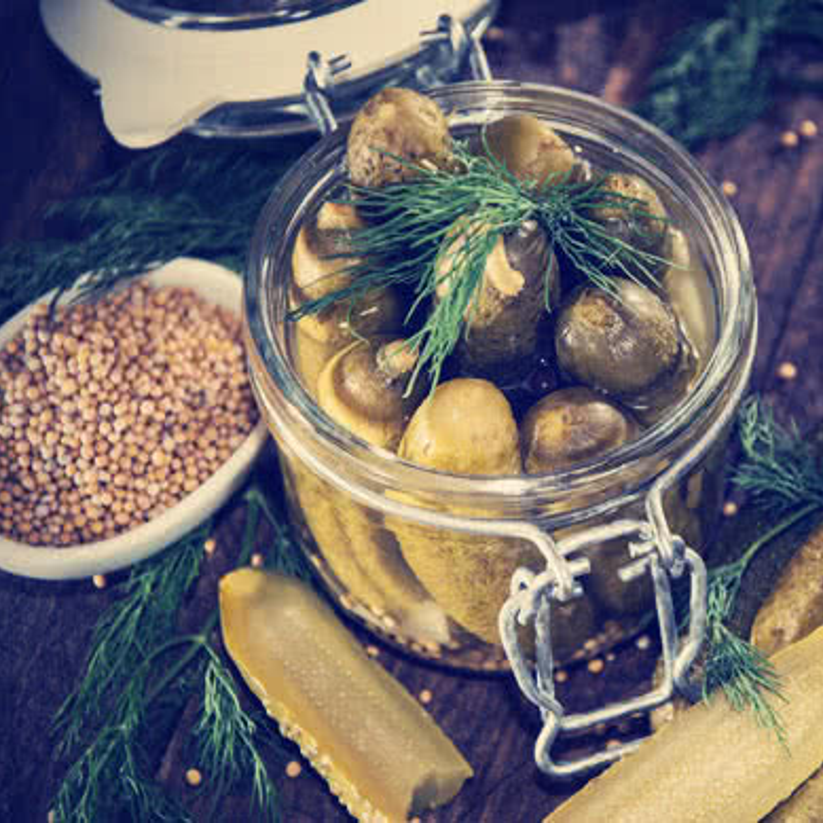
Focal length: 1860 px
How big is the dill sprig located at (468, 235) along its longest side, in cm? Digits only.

6.0

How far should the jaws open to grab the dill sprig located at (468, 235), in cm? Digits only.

3.8

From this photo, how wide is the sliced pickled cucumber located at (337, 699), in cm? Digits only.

2.0

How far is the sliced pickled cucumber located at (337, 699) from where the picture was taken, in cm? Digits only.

32.4

